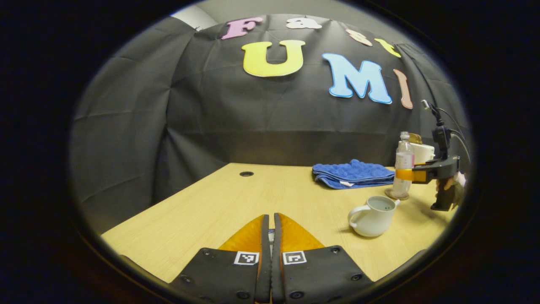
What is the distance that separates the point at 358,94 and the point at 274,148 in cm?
53.0

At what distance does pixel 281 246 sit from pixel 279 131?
560mm

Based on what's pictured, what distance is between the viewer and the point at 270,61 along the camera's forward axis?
1.730ft

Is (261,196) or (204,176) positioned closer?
(261,196)

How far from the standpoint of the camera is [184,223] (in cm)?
19.5

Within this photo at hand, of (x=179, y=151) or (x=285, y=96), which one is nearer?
(x=285, y=96)

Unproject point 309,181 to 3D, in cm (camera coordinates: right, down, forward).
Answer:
(14.1, 10.6, 46.1)

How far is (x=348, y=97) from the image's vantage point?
1.689ft

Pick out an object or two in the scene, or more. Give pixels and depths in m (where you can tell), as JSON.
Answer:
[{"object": "pot", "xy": [373, 215], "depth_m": 0.146}, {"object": "coaster", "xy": [396, 195]}, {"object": "table", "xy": [253, 198], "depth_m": 0.336}]

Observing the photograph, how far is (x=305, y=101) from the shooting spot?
553 mm

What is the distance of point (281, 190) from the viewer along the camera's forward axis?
391 millimetres

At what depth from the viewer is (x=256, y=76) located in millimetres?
547

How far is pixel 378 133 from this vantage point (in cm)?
52.0

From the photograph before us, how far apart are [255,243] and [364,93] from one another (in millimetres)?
768

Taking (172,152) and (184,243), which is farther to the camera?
(172,152)

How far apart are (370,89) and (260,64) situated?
58.6cm

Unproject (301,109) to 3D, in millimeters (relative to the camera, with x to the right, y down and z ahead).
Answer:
(141, -232, 564)

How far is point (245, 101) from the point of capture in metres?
0.584
